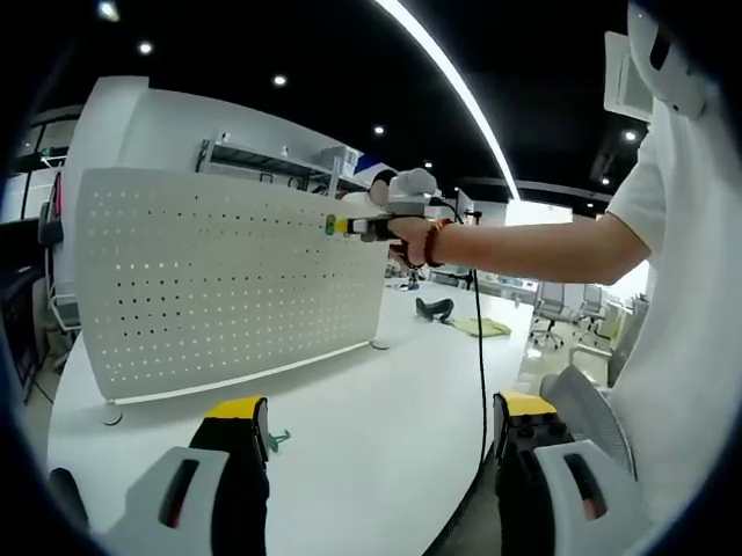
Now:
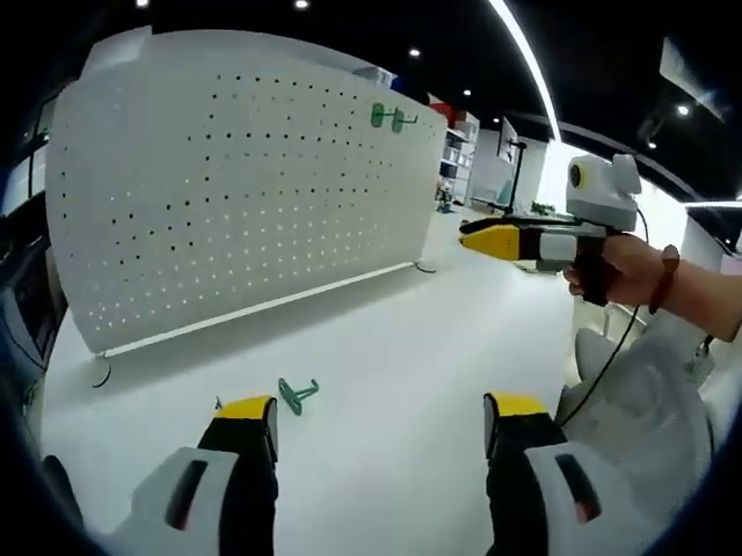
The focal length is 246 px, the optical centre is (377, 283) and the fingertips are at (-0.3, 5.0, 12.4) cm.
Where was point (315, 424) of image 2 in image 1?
[290, 461]
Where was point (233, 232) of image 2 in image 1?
[210, 307]
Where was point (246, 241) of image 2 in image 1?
[220, 315]
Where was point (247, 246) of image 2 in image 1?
[221, 319]
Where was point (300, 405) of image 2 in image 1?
[277, 447]
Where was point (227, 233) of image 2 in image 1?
[205, 308]
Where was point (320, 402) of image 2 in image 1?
[294, 448]
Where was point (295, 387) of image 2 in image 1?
[273, 434]
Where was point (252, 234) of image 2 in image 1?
[224, 310]
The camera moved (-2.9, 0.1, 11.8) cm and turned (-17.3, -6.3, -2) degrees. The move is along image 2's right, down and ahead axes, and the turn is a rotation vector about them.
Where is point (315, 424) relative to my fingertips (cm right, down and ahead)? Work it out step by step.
In image 1: (290, 461)
Lens distortion: too large to triangulate
Estimated depth ~ 20.9 cm
Right of the camera ~ -6.1 cm
Down from the camera ~ 14.0 cm
From the fingertips = (right, down, depth) - fingertips = (-6.1, 14.0, 20.9) - (-0.3, 5.0, 12.4) = (-5.8, 9.0, 8.5) cm
Is that point where the fingertips would close? no
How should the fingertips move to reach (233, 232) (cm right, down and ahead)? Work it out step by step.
In image 1: (210, 307)
Lens distortion: too large to triangulate
Estimated depth ~ 27.6 cm
Right of the camera ~ -18.7 cm
Down from the camera ~ -6.7 cm
From the fingertips = (right, down, depth) - fingertips = (-18.7, -6.7, 27.6) - (-0.3, 5.0, 12.4) = (-18.4, -11.7, 15.2) cm
Is that point where the fingertips would close? no
